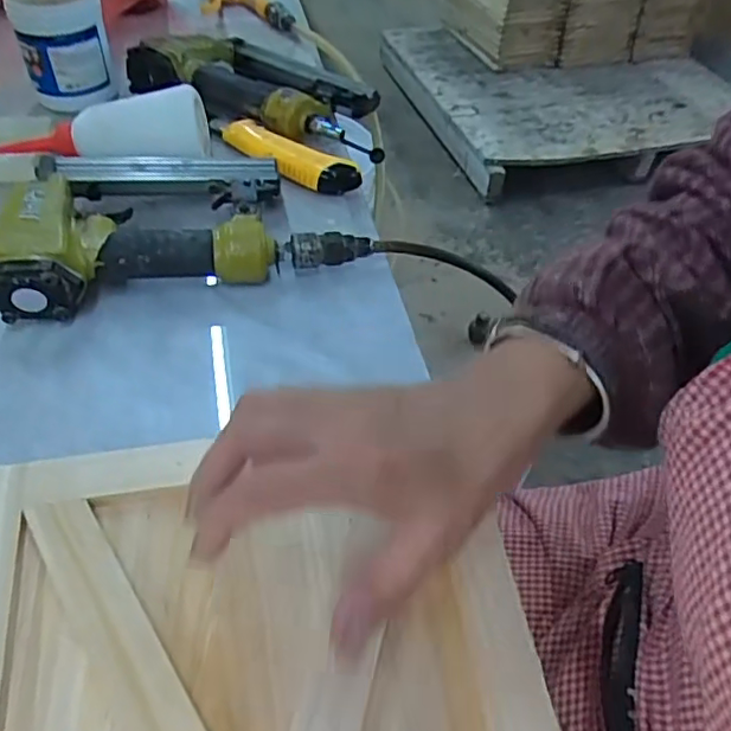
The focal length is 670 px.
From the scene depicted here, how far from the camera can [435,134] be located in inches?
73.81

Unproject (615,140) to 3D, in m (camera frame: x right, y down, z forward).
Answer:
(0.660, -0.595, 1.759)

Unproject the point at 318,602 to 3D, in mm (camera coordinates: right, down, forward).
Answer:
(-21, 106, 301)

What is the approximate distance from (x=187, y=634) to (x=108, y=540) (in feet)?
0.197

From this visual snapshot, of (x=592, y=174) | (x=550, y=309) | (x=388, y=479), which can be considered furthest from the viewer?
(x=592, y=174)

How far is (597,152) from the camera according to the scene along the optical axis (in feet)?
5.650

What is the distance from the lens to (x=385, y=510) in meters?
0.254

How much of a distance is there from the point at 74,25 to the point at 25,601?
498mm

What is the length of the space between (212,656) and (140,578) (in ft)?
0.164

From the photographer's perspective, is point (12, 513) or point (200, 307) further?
point (200, 307)

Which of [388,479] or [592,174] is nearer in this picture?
[388,479]

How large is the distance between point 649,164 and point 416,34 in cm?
84.5

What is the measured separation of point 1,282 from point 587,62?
2138 mm

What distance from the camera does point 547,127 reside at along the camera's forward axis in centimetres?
178.9

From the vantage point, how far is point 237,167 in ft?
1.651

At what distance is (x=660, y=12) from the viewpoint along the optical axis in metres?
2.036

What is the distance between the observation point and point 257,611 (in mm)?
303

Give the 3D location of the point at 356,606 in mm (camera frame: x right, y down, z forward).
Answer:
(-4, 92, 256)

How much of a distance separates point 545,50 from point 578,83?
0.151 metres

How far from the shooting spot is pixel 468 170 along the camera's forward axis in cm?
183.4

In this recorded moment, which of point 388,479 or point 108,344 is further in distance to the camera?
point 108,344

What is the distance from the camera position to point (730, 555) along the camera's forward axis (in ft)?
0.649

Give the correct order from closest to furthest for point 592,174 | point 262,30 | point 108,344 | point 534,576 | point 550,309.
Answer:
point 550,309, point 534,576, point 108,344, point 262,30, point 592,174
